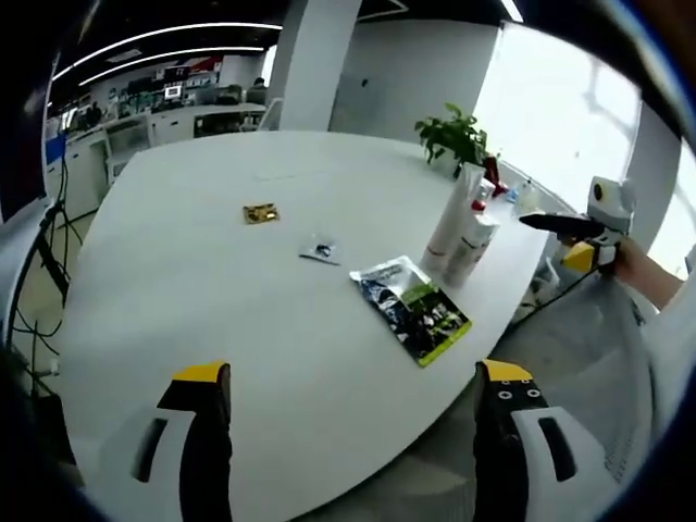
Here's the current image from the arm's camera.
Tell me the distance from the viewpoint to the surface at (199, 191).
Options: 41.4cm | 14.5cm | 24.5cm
41.4cm
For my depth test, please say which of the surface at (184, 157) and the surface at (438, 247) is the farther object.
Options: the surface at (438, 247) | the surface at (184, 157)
the surface at (184, 157)
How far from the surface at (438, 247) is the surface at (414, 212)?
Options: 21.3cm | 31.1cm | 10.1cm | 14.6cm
21.3cm
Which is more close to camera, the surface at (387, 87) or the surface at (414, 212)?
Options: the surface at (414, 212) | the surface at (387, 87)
the surface at (414, 212)
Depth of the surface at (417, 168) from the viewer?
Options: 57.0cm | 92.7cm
92.7cm
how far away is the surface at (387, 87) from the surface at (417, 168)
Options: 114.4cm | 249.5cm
249.5cm
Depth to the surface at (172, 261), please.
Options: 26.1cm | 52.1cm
26.1cm
